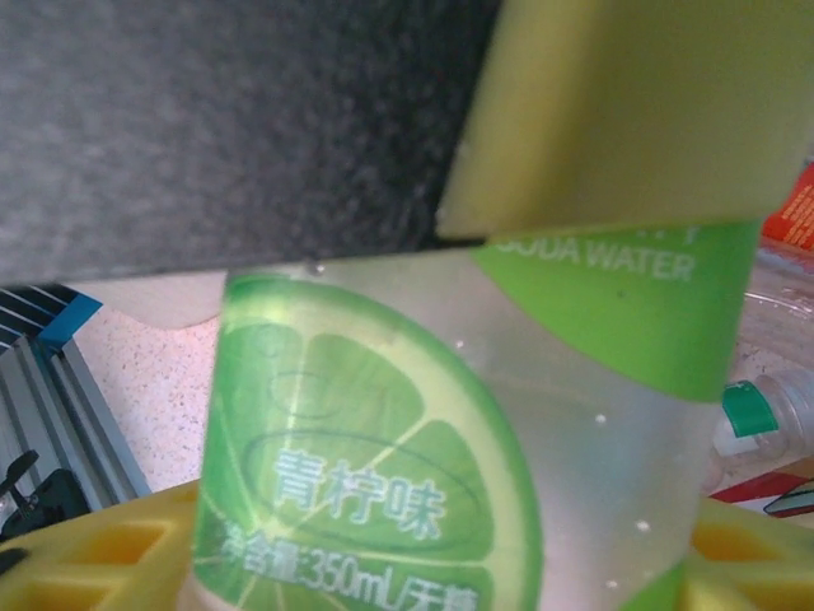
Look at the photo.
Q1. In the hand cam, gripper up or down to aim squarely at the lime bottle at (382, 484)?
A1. up

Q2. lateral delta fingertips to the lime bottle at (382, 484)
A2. 0.4 centimetres to the left

